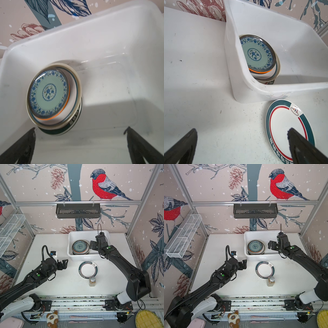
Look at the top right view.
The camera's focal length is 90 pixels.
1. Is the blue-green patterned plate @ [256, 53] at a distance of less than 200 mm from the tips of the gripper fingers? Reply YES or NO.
NO
